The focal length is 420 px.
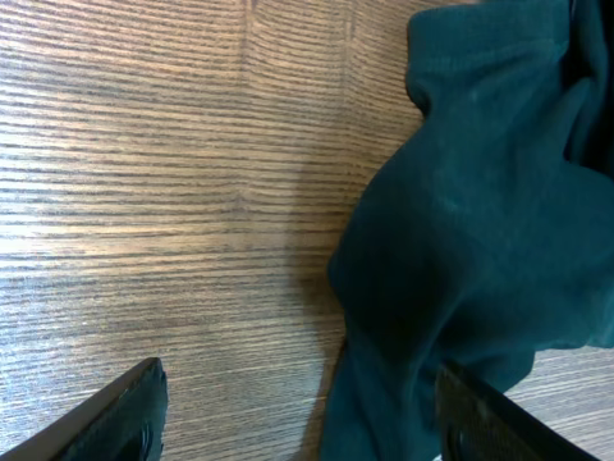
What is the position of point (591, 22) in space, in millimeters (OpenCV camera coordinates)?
(123, -89, 178)

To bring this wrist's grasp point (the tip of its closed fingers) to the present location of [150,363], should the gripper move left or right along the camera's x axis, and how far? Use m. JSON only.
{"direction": "left", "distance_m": 0.032}

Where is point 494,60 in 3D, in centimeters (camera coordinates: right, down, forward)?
(7.3, -6.6, 16.1)

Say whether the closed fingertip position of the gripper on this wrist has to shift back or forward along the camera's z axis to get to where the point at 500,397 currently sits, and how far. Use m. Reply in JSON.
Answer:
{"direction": "back", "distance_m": 0.022}

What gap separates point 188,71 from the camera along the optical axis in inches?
4.94

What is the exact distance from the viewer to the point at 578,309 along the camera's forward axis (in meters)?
0.18

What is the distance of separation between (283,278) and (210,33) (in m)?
0.08

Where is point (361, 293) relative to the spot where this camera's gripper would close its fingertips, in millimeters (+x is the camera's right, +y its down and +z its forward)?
(21, -12, 48)

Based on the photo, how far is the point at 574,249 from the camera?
0.587 feet

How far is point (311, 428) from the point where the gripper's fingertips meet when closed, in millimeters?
71

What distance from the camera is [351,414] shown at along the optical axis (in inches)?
6.03

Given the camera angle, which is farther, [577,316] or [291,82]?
[577,316]

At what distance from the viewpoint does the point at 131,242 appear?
0.404 ft

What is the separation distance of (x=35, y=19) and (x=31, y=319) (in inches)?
3.20

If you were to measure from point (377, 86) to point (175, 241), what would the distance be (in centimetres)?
9.1

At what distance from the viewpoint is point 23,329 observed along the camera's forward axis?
114 millimetres

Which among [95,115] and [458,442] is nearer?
[458,442]

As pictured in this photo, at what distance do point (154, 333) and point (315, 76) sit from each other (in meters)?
0.10

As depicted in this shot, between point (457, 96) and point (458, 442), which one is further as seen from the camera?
point (457, 96)

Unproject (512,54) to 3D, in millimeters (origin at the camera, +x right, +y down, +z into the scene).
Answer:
(81, -69, 162)

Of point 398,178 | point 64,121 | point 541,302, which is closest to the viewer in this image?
point 64,121

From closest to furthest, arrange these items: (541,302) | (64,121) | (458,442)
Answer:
(458,442), (64,121), (541,302)

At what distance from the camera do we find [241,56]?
0.13 metres

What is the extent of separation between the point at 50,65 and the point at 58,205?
0.04m

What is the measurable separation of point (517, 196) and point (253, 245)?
0.11m

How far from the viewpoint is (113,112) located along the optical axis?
118 millimetres

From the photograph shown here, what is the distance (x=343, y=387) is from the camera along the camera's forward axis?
6.03 inches
